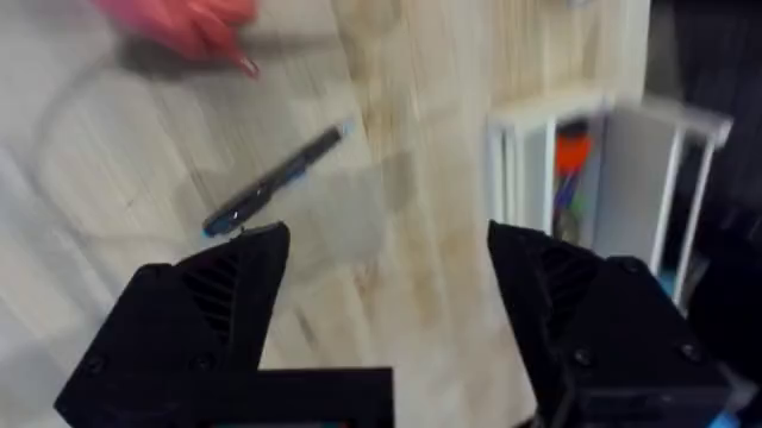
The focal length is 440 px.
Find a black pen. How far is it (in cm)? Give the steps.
Location: (276, 178)
Edges: (205, 237), (343, 121)
Size in pixels = sqrt((343 - 205)^2 + (237 - 121)^2) = 180 px
Actual size: about 14.0 cm
Depth = focal length * actual size / size in pixels = 440 * 14.0 / 180 = 34.2 cm
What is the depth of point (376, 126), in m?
0.361
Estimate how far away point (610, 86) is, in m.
0.449
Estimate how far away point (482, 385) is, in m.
0.564
